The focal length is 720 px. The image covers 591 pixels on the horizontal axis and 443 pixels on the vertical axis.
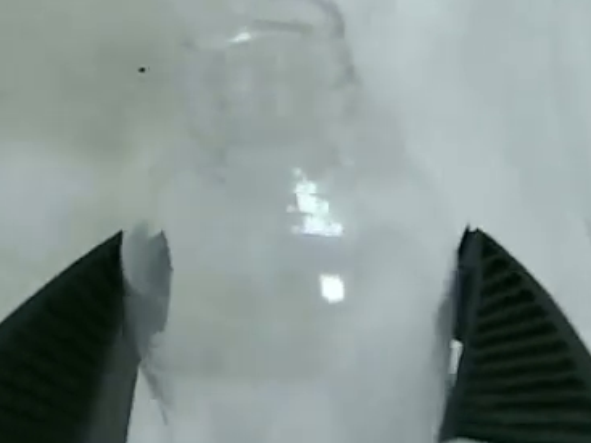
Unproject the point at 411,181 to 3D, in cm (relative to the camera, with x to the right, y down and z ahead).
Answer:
(2.2, -0.8, 13.7)

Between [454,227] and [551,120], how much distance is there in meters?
0.026

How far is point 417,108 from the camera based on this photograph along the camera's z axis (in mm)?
130

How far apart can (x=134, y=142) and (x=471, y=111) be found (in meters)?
0.061

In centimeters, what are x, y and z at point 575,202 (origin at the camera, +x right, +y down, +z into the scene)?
(5.2, -0.4, 14.1)

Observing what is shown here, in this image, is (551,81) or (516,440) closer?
(516,440)

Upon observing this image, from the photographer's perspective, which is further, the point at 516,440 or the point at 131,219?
the point at 131,219

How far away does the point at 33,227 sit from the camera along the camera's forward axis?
0.141 meters

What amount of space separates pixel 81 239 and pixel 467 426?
3.32 inches

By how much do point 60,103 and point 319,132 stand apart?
0.047 meters

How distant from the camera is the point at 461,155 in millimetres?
135

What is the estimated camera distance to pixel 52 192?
0.450 feet

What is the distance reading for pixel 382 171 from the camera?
13.6 cm

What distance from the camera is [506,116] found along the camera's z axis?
13.1 centimetres

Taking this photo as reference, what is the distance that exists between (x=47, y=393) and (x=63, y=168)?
0.054 m

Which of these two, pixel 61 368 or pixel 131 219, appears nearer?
pixel 61 368

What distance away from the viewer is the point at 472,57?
4.92 inches

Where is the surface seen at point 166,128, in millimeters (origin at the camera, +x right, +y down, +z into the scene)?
(-23, -17, 130)

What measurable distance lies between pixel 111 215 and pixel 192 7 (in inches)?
1.75

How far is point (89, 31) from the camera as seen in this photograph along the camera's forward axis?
4.75 inches

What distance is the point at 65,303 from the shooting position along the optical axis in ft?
0.357
